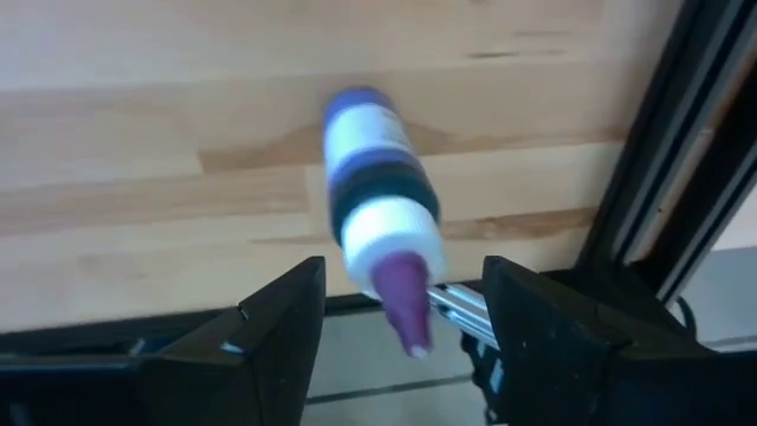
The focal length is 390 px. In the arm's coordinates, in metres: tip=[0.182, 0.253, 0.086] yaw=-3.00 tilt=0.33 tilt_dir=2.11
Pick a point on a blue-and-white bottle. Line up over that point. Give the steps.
Blue-and-white bottle: at (377, 230)
Spot straight below the gripper: (373, 128)
Offset right in the image ~ -0.010 m
Offset up in the image ~ 0.017 m, ignoring height (the point only appears below the landing spot because of the viewpoint)
Image right, in the arm's axes = (cos(yaw), sin(yaw)) = (cos(-3.00), sin(-3.00)) = (-0.990, -0.141)
Image up, in the arm's axes = (-sin(yaw), cos(yaw)) = (0.141, -0.990)
Move = offset right * image right + offset up * image up = -0.010 * (-0.990, -0.141) + 0.017 * (0.141, -0.990) = (0.012, -0.015) m
New position = tip + move = (0.182, 0.253) + (0.012, -0.015) = (0.194, 0.238) m
Distance to move = sqrt(0.012**2 + (-0.015)**2) = 0.019 m
Lined up before moving (within 0.02 m)? 0.019 < 0.02, so yes
